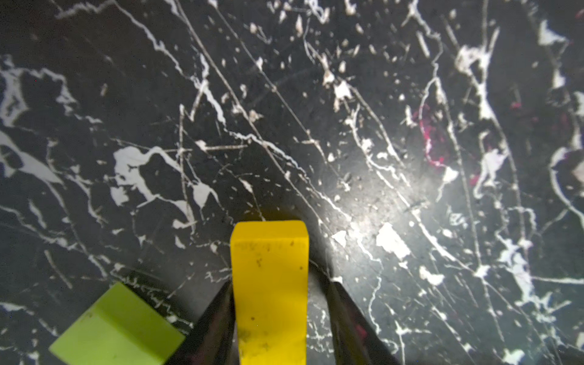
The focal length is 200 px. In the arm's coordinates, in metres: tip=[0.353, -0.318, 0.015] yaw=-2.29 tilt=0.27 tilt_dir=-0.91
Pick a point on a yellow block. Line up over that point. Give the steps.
Yellow block: at (269, 284)
Where the gripper would land: (286, 294)
Error right in the picture ≈ -0.008 m
Error up in the picture ≈ 0.015 m
Picture right, in the arm's axes = (cos(yaw), sin(yaw)) = (cos(-2.29), sin(-2.29)) = (-0.659, -0.752)
Picture up, in the arm's axes = (-sin(yaw), cos(yaw)) = (0.752, -0.659)
Move = error right × picture right + error up × picture up = -0.008 × (-0.659, -0.752) + 0.015 × (0.752, -0.659) = (0.017, -0.004) m
Goal = tip + move = (0.353, -0.318) + (0.017, -0.004) = (0.370, -0.322) m
Length of the move = √(0.017² + (-0.004)²) = 0.017 m
Lined up before moving (within 0.02 m)? 0.017 < 0.02, so yes
